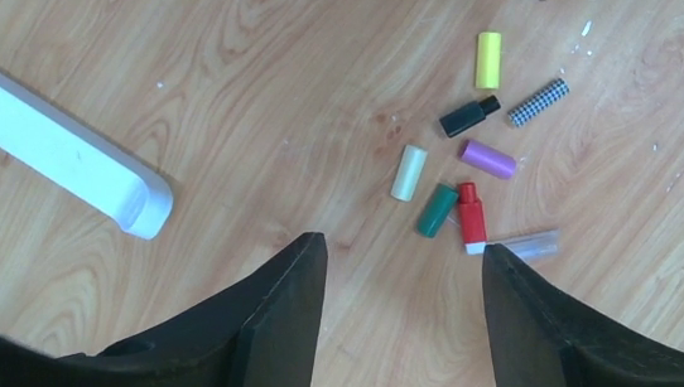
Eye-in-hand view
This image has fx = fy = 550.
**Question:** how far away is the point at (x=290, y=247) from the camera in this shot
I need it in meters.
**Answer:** 0.132 meters.

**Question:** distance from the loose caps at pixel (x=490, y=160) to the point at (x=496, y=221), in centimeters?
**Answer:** 3.8 centimeters.

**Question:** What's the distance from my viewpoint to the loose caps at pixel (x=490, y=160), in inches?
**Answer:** 11.7 inches.

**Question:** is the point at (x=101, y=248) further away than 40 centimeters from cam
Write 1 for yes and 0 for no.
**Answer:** 0

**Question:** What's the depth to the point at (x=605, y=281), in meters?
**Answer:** 0.309 meters.

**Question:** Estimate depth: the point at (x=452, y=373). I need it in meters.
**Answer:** 0.328 meters.

